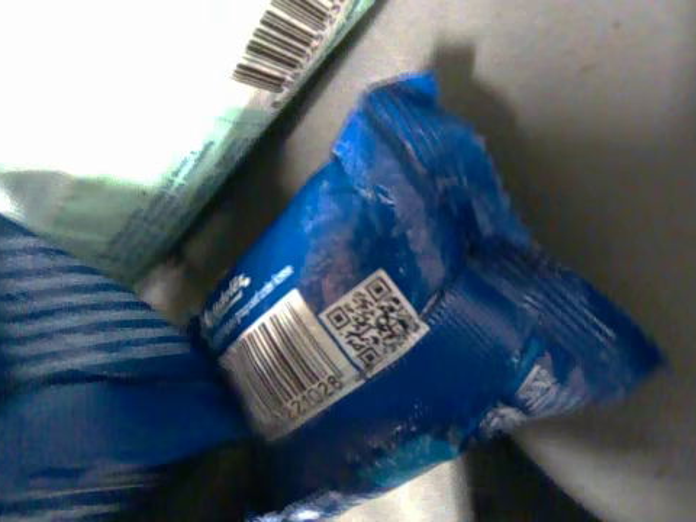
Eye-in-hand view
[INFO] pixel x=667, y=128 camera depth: 3 inches
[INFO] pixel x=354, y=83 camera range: 3 inches
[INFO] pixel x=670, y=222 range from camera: 3 inches
